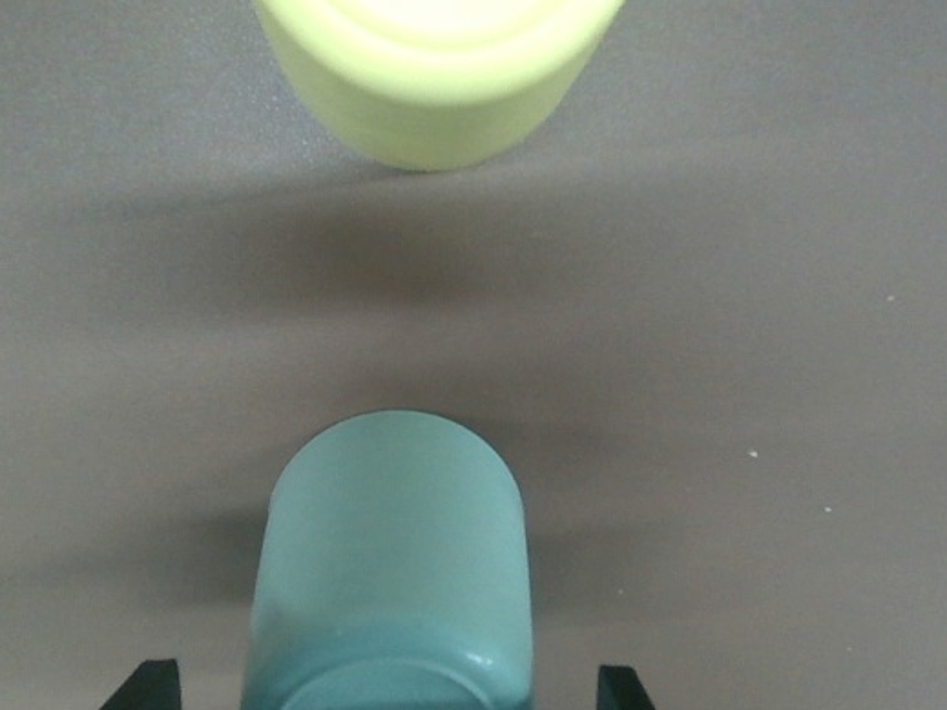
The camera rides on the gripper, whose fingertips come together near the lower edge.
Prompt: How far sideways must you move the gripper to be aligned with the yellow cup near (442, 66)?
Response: Something like 0.01 meters to the right.

